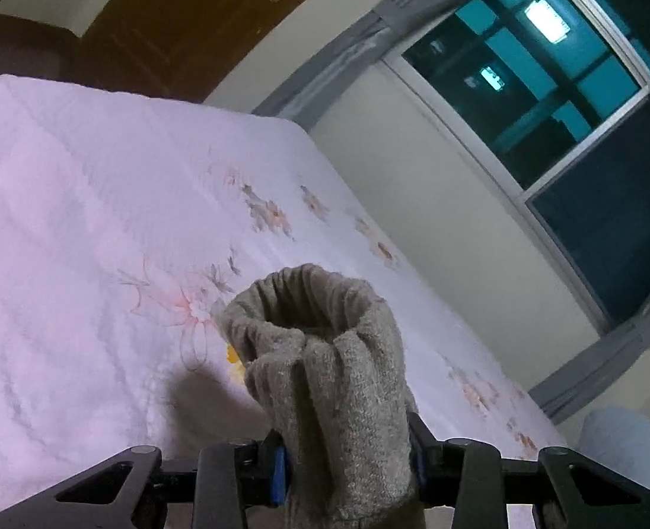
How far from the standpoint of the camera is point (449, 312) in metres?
1.197

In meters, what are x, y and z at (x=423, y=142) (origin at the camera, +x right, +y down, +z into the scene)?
(0.388, -0.494, 1.713)

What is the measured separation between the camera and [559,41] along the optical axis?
157.2 cm

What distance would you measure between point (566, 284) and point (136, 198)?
1842 mm

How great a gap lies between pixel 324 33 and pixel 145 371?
5.621 ft

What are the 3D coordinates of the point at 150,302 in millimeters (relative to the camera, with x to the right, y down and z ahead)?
(-131, 26, 316)

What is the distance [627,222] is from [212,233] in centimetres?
192.9

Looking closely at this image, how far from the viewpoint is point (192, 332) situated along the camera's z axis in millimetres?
332

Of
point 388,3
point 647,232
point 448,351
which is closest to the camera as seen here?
point 448,351

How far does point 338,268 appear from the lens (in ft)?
2.377

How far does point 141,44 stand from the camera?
5.783 ft

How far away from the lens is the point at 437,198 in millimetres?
1745

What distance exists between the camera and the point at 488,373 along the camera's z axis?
41.73 inches

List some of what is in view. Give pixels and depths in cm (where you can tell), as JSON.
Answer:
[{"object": "gathered leg cuff", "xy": [315, 333]}, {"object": "white floral sheet", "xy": [24, 232], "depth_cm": 24.8}]

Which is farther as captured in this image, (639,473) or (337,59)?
(337,59)

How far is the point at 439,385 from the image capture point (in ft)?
2.246

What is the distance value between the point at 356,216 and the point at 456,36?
1081mm

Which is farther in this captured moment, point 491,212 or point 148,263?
point 491,212
